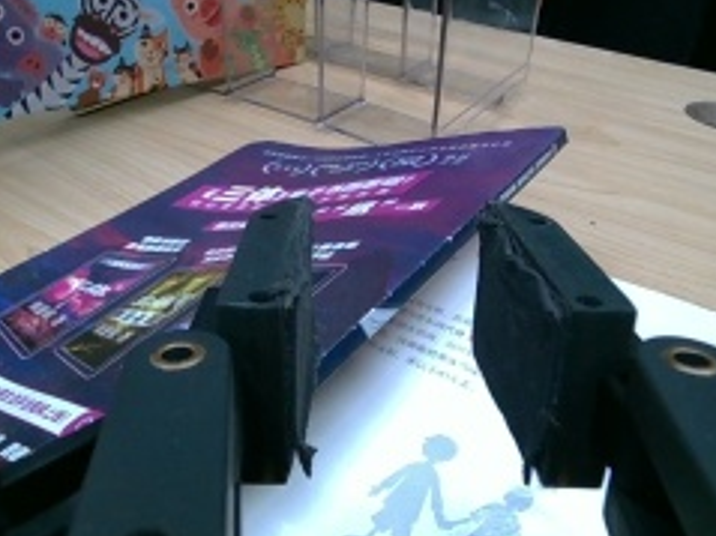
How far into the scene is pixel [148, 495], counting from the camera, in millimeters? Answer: about 53 millimetres
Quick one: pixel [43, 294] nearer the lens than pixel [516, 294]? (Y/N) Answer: N
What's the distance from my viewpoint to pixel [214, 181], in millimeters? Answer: about 336 millimetres
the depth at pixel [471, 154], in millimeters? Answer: about 269 millimetres
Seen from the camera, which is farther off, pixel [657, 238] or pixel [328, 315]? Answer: pixel [657, 238]
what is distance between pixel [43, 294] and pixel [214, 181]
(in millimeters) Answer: about 107 millimetres
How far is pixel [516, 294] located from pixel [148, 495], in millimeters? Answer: about 56 millimetres
